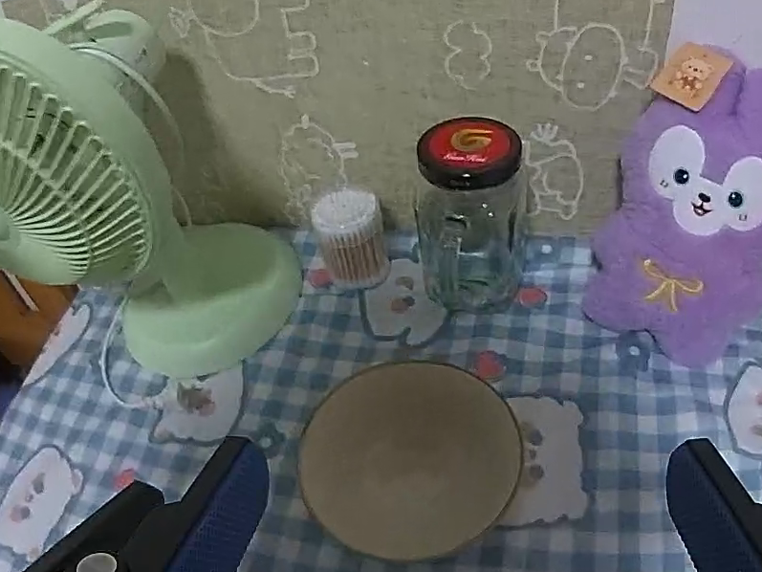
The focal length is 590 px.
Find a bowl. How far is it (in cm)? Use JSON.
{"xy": [411, 462], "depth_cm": 35.2}
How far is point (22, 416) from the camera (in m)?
0.406
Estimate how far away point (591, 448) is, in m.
0.385
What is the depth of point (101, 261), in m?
0.311
